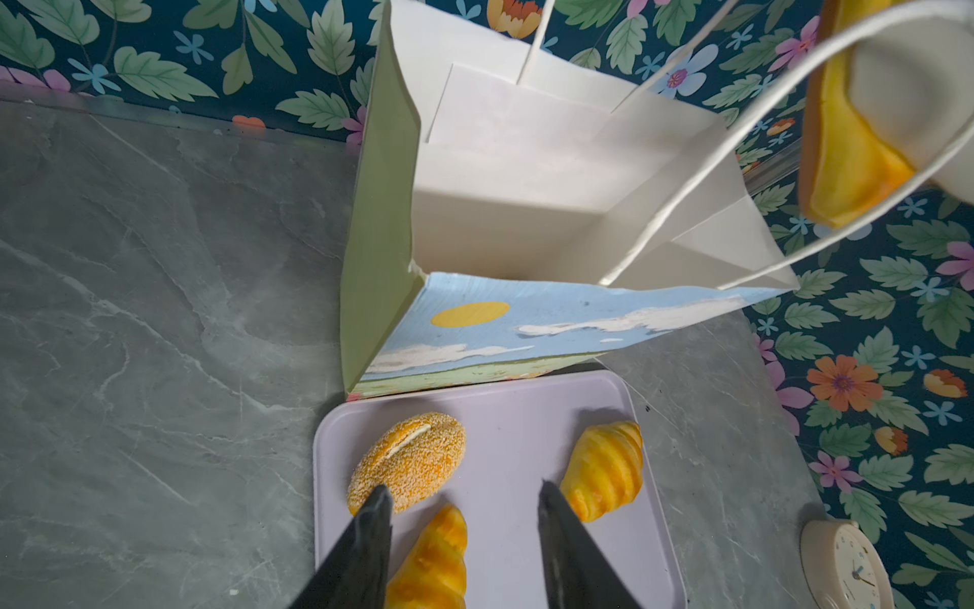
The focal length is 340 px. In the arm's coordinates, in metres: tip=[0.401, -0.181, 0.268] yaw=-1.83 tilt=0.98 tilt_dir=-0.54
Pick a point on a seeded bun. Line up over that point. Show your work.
Seeded bun: pixel (414, 458)
Spot straight below the gripper: (352, 494)
Offset right in the image ≈ 0.039 m
Offset up in the image ≈ 0.025 m
Image right, in the arm's axes = (cos(yaw), sin(yaw)) = (cos(-1.83), sin(-1.83)) = (-0.256, -0.967)
Image up, in the arm's axes = (-sin(yaw), cos(yaw)) = (0.967, -0.256)
Move = offset right × image right + offset up × image up = 0.039 × (-0.256, -0.967) + 0.025 × (0.967, -0.256) = (0.014, -0.044) m
Target = tip + move = (0.401, -0.181) + (0.014, -0.044) = (0.415, -0.225) m
Length of the move = √(0.014² + (-0.044)²) = 0.046 m
Lined up before moving (within 0.02 m)? 0.046 ≥ 0.02, so no
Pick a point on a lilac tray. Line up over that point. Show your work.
Lilac tray: pixel (525, 419)
Spot straight below the gripper: (352, 494)
Offset right in the image ≈ 0.179 m
Offset up in the image ≈ 0.068 m
Image right, in the arm's axes = (cos(yaw), sin(yaw)) = (cos(-1.83), sin(-1.83)) = (-0.256, -0.967)
Image up, in the arm's axes = (-sin(yaw), cos(yaw)) = (0.967, -0.256)
Move = offset right × image right + offset up × image up = 0.179 × (-0.256, -0.967) + 0.068 × (0.967, -0.256) = (0.020, -0.191) m
Target = tip + move = (0.401, -0.181) + (0.020, -0.191) = (0.421, -0.372) m
Length of the move = √(0.020² + (-0.191)²) = 0.192 m
Lined up before moving (within 0.02 m)? 0.192 ≥ 0.02, so no
